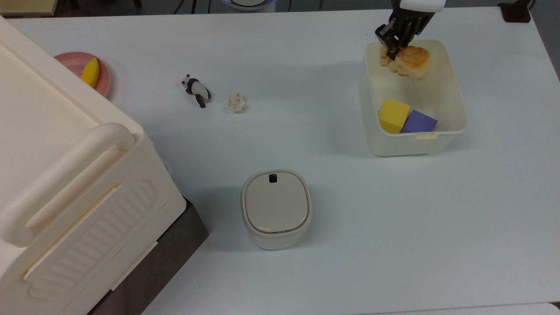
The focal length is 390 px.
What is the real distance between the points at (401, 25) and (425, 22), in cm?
7.3
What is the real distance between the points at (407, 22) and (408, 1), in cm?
11.2
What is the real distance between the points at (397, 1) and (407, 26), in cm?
5.5
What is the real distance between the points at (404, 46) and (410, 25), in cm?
7.8
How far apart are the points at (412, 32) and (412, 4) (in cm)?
15.3
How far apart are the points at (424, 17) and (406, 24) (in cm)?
6.7
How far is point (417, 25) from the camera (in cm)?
71.7
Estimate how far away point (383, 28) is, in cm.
69.7
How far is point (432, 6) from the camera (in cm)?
58.3
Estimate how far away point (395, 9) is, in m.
0.674
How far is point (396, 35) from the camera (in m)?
0.730
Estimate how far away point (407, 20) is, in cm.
69.2
